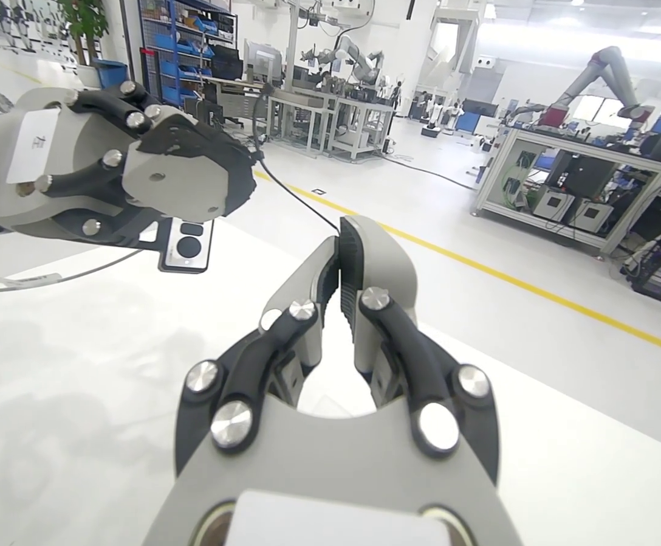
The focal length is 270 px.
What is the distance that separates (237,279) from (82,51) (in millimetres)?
5834

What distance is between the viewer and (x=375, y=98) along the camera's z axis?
3558mm

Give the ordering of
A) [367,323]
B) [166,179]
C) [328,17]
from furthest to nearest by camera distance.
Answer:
[328,17] > [166,179] > [367,323]

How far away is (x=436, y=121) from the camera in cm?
567.2

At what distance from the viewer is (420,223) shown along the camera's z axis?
8.094ft

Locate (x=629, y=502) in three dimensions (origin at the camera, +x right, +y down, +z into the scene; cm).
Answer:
(31.4, 23.6, 31.0)

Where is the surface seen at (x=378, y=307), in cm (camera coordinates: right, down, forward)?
(1.5, 1.0, 8.7)

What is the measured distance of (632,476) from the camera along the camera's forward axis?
0.332m

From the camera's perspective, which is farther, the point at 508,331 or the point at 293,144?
the point at 293,144

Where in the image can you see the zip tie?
(296, 197)

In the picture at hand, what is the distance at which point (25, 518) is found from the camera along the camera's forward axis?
0.736ft

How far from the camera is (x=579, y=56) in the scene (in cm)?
419.0

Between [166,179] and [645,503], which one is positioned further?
[645,503]

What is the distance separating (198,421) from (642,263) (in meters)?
3.310

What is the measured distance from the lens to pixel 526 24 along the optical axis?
4328mm

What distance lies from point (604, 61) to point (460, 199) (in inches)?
66.85

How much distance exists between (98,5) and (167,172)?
233.98 inches

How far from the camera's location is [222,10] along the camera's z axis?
11.799ft
